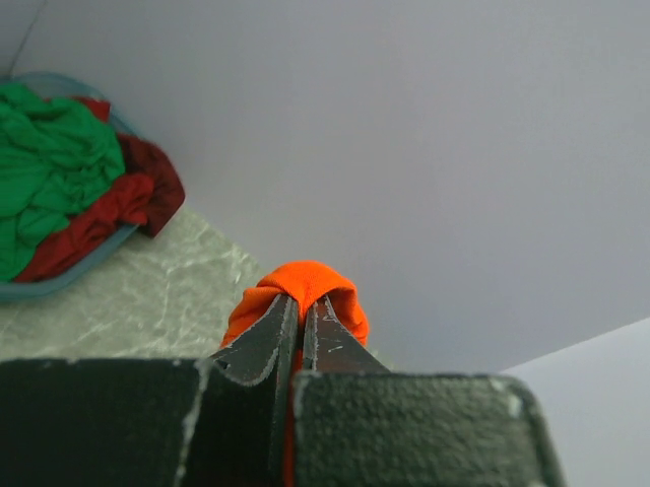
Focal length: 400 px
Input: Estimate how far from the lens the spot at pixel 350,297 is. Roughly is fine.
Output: It's 14 centimetres away.
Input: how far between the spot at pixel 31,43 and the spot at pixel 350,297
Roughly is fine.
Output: Roughly 73 centimetres.
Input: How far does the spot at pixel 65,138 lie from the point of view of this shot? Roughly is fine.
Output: The depth is 53 centimetres.
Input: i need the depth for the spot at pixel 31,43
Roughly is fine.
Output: It's about 61 centimetres away.
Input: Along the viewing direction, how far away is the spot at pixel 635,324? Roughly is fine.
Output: I'd say 87 centimetres.
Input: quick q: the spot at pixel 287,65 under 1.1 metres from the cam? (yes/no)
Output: Yes
